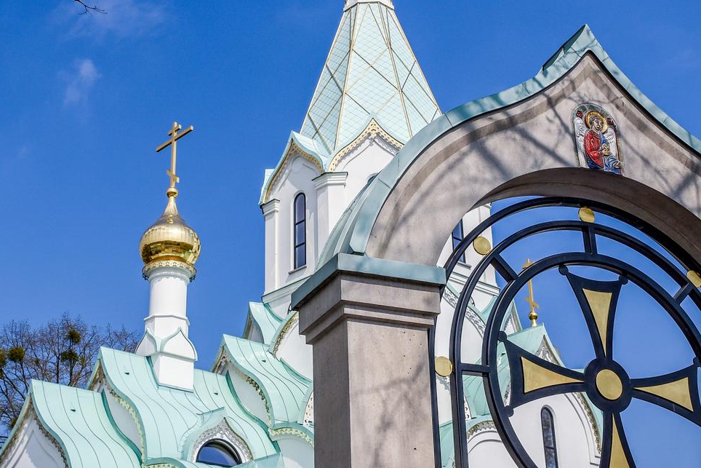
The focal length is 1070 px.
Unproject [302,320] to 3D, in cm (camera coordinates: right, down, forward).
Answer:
(-27, 48, 601)

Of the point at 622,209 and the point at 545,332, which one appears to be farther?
the point at 545,332

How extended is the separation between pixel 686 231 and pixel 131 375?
16.2 m

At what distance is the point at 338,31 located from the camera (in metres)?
25.9

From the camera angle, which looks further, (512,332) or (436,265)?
(512,332)

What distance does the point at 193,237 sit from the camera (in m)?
24.1

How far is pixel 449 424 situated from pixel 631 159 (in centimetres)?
1199

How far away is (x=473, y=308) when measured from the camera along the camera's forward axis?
22610 millimetres

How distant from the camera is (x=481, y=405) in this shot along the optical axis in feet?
69.8

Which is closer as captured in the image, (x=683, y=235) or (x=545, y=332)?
(x=683, y=235)

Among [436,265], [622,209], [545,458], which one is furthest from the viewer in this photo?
[545,458]

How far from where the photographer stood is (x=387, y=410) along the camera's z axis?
210 inches

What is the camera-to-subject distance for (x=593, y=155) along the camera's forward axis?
21.0 feet

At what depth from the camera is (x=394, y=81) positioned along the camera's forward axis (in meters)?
24.7

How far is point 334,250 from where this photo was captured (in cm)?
580

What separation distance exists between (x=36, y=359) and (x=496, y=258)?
90.2ft

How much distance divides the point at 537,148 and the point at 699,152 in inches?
48.4

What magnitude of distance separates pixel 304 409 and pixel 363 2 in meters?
10.1

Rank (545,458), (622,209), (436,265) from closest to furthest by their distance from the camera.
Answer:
1. (436,265)
2. (622,209)
3. (545,458)

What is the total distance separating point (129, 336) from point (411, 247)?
28.8 m

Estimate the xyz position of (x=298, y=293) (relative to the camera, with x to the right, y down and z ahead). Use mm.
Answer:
(-286, 326, 5920)

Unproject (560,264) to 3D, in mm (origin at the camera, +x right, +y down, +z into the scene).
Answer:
(1227, 177, 6286)

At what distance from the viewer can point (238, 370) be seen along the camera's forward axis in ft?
74.2
